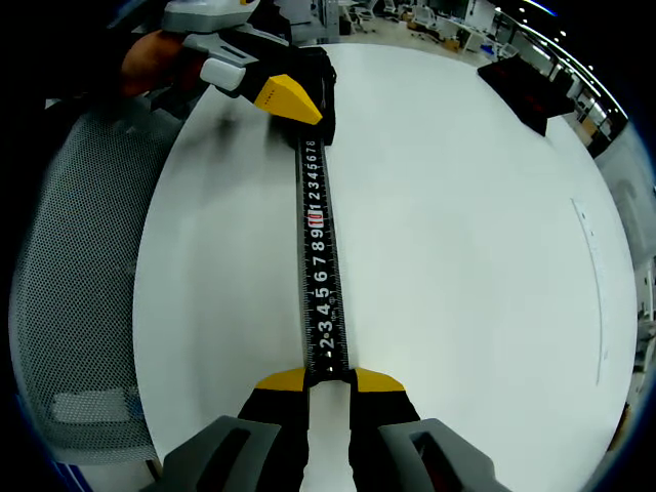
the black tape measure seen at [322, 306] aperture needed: 2 centimeters
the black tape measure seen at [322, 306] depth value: 12 centimeters
